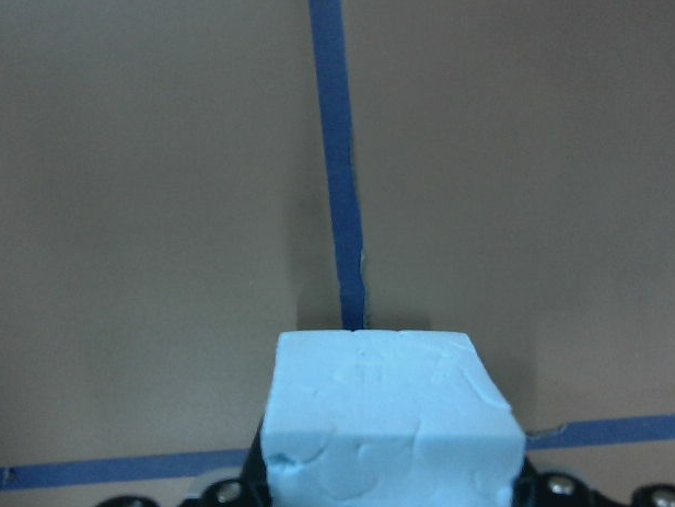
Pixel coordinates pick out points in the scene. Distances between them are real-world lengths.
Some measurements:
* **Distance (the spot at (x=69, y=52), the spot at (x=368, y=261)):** 4.8 in
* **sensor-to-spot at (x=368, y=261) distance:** 6.9 in
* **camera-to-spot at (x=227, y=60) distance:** 6.6 in
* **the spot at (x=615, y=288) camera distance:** 6.8 in
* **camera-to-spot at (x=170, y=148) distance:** 6.8 in
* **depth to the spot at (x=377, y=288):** 7.0 in
